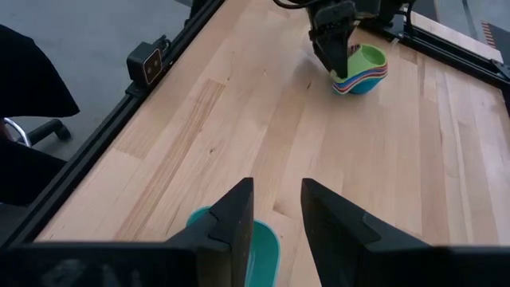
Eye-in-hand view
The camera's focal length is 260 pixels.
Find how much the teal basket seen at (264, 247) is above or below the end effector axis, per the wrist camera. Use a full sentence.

In the wrist camera image, the vertical offset of the teal basket seen at (264, 247) from the gripper's pointing line is 15.9 cm down.

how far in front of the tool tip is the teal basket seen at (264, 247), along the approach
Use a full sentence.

Looking down the gripper's axis, the fingertips are behind the teal basket seen at (264, 247) by 13.6 cm.

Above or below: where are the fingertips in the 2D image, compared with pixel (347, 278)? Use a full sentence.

In the 2D image, the fingertips are above pixel (347, 278).

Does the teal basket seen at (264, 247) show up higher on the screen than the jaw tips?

No.

